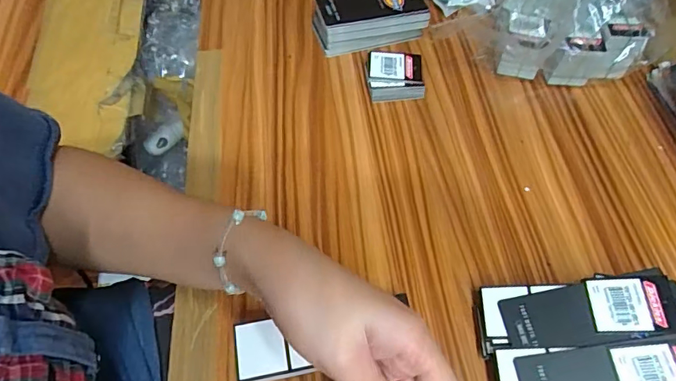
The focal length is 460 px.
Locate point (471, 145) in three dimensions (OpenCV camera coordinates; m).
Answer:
(0.125, -0.042, 0.426)

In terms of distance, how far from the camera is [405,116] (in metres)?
0.441

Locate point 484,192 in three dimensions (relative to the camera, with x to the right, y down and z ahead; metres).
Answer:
(0.129, 0.002, 0.400)

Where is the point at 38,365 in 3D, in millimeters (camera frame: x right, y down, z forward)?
(-127, 74, 193)

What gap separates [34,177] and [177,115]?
10.05 inches

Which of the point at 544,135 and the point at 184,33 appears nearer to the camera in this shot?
the point at 544,135

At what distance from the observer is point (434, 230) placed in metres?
0.376

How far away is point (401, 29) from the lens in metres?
0.469

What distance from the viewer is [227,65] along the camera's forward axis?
0.462 meters

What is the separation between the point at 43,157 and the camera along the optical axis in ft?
0.939

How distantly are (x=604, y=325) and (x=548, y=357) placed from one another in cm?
4.3

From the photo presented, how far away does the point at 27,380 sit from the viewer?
187 mm

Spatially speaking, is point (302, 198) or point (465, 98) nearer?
point (302, 198)

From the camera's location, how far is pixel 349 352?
0.214 metres

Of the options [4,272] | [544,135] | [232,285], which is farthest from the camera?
[544,135]

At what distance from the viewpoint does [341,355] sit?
0.213 m

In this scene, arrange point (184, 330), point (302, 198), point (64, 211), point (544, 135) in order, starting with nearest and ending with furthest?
point (64, 211) → point (184, 330) → point (302, 198) → point (544, 135)

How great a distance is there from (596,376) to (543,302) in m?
0.053

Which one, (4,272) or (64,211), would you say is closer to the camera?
(4,272)

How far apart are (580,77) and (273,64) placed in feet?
1.022

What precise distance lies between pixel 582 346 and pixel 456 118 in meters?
0.230

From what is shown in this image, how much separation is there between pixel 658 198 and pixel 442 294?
0.761ft

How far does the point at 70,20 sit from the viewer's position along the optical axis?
1.611ft
